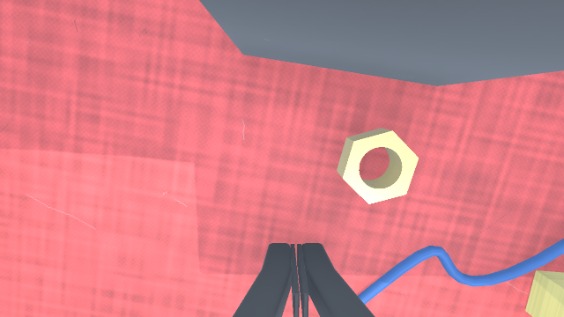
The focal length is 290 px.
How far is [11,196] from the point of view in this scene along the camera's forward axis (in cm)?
12.8

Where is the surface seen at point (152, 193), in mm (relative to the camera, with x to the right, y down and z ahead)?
(-57, 15, 127)

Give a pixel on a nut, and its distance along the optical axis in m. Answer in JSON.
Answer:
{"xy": [395, 170], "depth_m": 0.117}

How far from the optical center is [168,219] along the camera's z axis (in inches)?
5.10

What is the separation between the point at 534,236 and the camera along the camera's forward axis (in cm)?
13.0

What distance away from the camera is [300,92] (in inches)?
4.69

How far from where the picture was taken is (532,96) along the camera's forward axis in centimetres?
11.9

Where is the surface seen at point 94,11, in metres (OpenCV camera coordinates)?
(-0.074, -0.058, 0.114)

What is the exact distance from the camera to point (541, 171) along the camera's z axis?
0.124 meters

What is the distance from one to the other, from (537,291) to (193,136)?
167mm

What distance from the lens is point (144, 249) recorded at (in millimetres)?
132

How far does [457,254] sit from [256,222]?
3.64 inches

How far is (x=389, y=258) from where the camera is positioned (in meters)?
0.132

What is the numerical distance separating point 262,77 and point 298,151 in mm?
34
